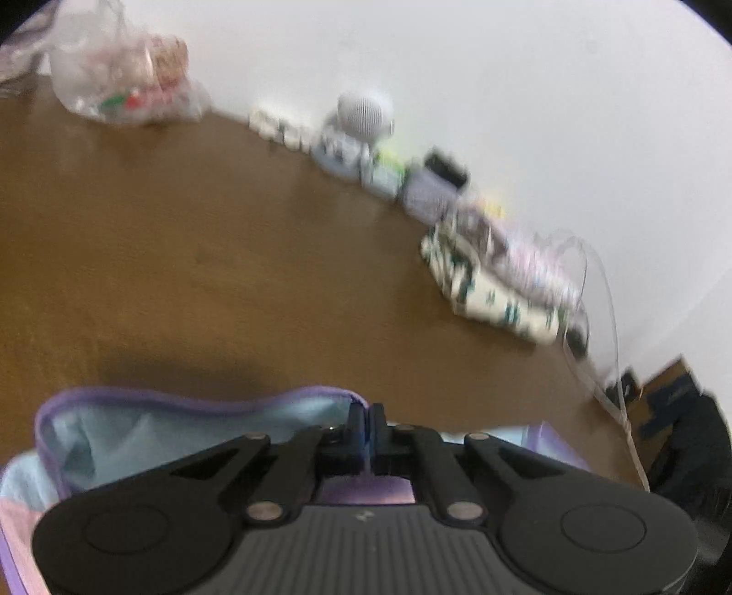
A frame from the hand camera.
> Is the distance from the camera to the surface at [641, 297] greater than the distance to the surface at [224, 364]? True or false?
True.
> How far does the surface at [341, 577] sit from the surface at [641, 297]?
About 113.4 cm.
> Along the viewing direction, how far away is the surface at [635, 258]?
Maybe 67.5 cm.
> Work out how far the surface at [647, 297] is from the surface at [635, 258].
The distance is about 21.4 cm.
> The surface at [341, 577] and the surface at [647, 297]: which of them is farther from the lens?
The surface at [647, 297] lies farther out.
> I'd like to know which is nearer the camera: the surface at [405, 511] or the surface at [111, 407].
Should be the surface at [405, 511].
